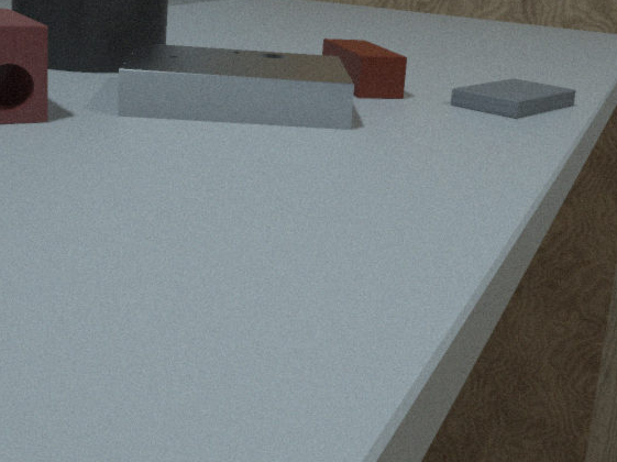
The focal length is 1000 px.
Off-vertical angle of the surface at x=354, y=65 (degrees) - 0 degrees
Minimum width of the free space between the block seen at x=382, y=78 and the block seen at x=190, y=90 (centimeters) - 1.2 cm
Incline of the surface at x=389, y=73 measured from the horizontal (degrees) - 90 degrees
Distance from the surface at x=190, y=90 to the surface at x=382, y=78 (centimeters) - 15.6 cm
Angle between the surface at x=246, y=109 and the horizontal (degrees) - 90 degrees
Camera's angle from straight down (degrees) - 72 degrees
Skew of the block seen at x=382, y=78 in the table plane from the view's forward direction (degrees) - 19 degrees
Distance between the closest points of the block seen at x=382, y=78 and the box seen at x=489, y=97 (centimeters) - 3.2 cm
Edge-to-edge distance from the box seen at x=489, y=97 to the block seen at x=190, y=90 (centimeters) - 7.4 cm
